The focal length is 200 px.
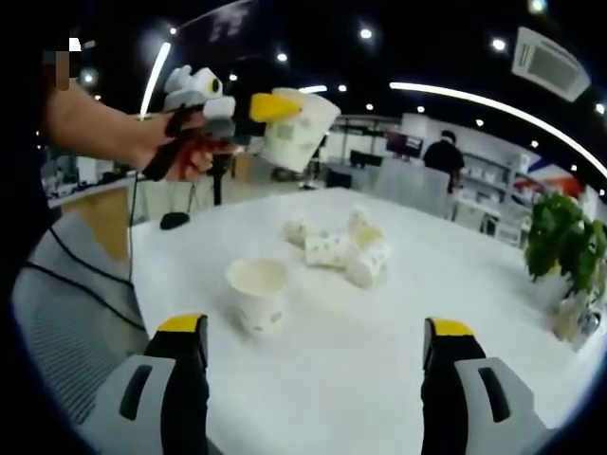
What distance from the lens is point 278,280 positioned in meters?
0.217

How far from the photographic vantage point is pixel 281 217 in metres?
0.633

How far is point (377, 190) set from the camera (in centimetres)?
121.9

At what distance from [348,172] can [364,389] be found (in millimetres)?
4804

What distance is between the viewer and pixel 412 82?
2.781 meters

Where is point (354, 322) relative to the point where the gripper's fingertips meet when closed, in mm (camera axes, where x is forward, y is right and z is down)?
(130, 46, 74)

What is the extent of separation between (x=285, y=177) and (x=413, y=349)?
6012 millimetres

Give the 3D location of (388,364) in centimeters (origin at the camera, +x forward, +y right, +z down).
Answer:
(19.0, 9.0, 16.0)

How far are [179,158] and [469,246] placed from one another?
868 mm

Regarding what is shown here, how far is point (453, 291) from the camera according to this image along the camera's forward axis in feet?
1.102

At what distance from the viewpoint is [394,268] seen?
1.345 ft

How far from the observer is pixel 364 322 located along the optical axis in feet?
0.849

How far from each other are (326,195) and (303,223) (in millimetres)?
624

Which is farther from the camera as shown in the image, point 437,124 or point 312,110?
point 437,124

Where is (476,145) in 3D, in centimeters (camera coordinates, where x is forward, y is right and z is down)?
(328.6, 390.2, -204.1)

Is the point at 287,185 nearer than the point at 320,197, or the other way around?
the point at 320,197

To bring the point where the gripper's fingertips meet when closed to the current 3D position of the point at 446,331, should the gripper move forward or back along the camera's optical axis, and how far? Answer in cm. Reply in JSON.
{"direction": "back", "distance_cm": 4.9}

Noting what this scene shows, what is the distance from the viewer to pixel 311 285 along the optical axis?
33.1cm

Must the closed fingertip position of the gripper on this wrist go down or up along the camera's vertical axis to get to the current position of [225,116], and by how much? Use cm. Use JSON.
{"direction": "up", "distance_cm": 16.8}

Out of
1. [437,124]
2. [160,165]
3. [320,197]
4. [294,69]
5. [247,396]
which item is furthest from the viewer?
[437,124]

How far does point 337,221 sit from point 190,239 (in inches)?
17.83

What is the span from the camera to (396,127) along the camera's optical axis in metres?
4.675

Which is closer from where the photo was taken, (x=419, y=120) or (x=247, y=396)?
(x=247, y=396)

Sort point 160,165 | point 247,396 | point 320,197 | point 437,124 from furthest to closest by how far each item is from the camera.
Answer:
point 437,124 > point 320,197 > point 160,165 > point 247,396

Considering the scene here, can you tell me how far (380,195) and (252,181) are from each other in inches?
190.29

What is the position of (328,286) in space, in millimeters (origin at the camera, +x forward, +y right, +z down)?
(332, 26, 95)

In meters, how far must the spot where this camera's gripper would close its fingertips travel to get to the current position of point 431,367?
0.077
